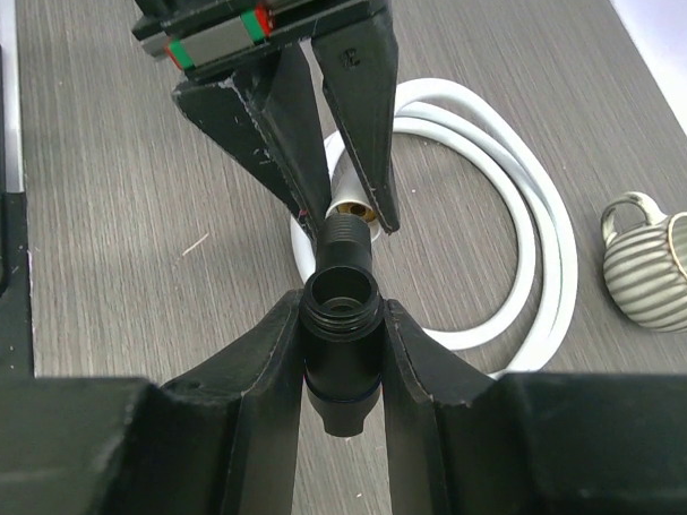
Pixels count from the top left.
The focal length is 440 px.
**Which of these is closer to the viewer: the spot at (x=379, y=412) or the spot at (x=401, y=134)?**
The spot at (x=379, y=412).

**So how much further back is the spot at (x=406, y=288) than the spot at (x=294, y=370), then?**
About 0.240 metres.

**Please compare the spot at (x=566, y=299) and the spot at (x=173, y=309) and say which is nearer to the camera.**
The spot at (x=173, y=309).

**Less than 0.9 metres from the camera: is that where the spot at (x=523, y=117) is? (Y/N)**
Y.

